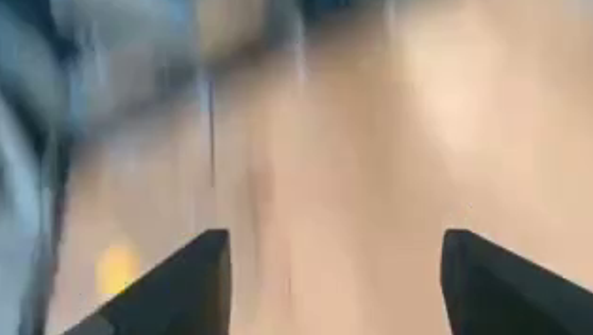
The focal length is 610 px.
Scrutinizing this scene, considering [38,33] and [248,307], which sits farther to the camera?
[38,33]

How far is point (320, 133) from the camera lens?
0.555 meters

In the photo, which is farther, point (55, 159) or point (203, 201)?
point (55, 159)

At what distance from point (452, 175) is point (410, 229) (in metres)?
0.055

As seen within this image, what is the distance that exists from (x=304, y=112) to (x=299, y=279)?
0.629 ft

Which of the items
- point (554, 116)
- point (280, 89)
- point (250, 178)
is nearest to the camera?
point (554, 116)

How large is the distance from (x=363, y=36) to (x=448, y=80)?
136 millimetres

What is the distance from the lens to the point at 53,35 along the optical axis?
2.019 feet

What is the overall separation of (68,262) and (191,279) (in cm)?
56.0

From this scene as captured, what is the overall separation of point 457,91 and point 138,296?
471 millimetres

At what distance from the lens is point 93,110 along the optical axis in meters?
0.700

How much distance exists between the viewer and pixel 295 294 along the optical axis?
444 mm

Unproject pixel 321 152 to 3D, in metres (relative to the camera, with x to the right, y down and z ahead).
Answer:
(0.022, -0.014, 0.538)

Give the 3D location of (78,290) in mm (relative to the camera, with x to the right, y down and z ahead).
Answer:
(-200, 112, 557)

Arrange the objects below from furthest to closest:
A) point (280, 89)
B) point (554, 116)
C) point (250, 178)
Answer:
point (280, 89) → point (250, 178) → point (554, 116)

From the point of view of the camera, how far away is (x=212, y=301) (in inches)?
3.23

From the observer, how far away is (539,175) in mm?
421

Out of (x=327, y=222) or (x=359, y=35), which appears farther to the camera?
(x=359, y=35)

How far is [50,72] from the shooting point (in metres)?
0.669

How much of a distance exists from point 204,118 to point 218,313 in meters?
0.589

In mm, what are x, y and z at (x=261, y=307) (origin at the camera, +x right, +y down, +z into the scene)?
(-26, 102, 449)

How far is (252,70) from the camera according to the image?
67.1 centimetres

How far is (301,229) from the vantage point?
0.486 m
